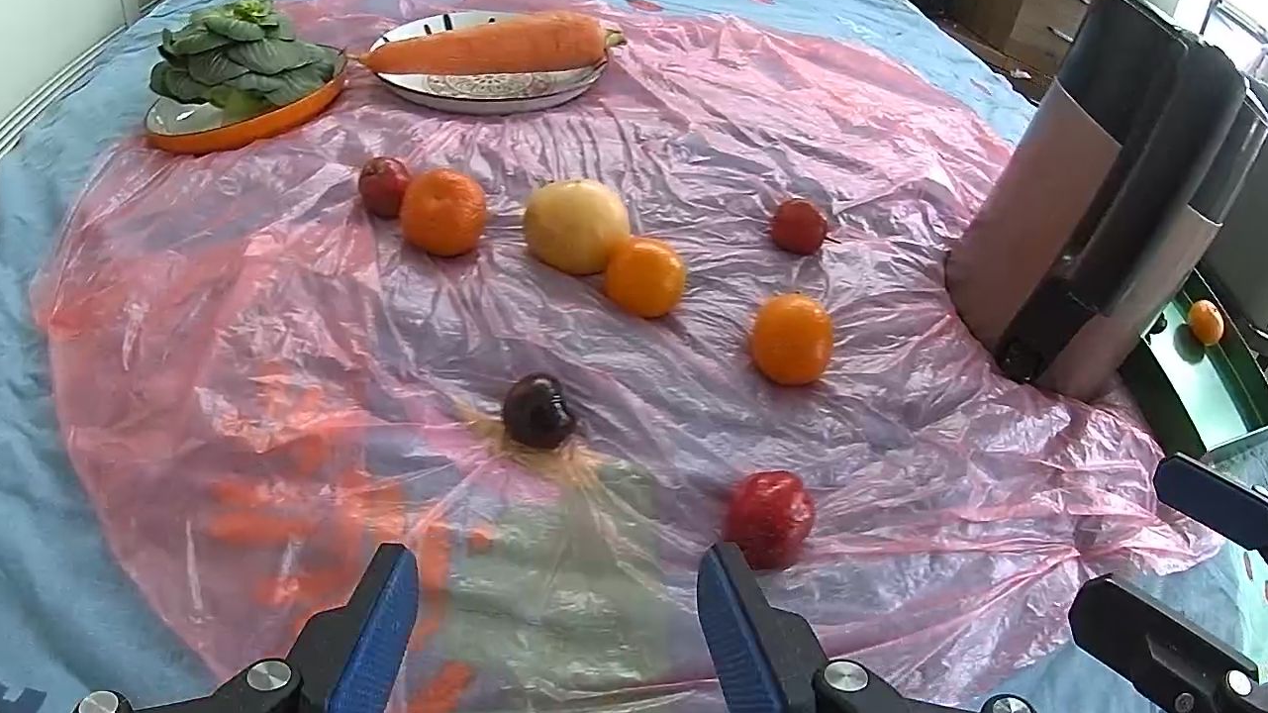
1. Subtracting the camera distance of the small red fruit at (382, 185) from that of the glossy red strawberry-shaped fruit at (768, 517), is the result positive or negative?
negative
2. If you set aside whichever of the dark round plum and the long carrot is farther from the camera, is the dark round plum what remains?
yes
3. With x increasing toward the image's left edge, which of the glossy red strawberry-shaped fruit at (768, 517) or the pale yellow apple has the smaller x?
the glossy red strawberry-shaped fruit
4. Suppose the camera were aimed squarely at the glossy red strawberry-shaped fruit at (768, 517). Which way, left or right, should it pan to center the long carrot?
left
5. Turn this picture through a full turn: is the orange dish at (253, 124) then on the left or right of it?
left
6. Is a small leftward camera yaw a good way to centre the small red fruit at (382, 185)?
yes
